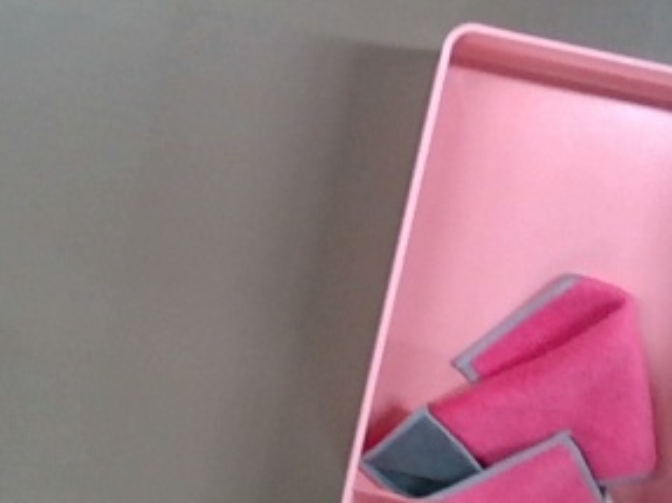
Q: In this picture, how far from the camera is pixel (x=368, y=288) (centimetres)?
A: around 59.8 centimetres
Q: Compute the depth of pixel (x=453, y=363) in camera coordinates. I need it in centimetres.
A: around 60.7 centimetres
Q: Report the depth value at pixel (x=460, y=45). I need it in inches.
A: around 20.0 inches
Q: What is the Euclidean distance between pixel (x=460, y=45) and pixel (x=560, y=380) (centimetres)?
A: around 22.9 centimetres
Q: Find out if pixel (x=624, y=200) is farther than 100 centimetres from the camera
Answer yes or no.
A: no
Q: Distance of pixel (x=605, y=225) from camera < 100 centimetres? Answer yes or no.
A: yes
